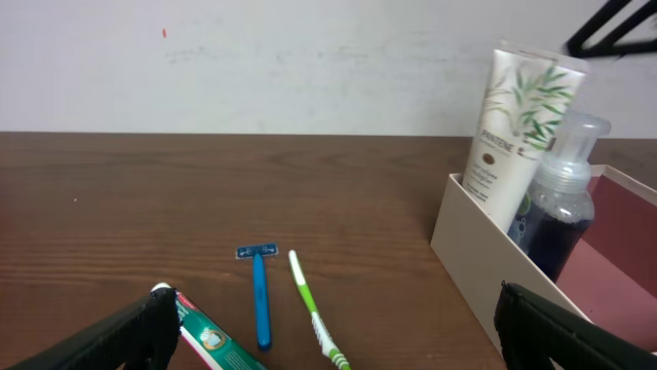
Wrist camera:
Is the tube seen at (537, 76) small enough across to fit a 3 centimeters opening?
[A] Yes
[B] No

B

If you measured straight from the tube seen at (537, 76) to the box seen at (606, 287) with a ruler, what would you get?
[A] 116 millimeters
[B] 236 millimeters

B

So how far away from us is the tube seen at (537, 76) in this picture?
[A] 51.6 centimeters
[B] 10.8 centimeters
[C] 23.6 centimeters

C

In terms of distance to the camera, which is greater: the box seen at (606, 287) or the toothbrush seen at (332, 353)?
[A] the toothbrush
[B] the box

B

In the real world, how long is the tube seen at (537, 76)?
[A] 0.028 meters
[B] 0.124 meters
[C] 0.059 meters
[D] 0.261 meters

B

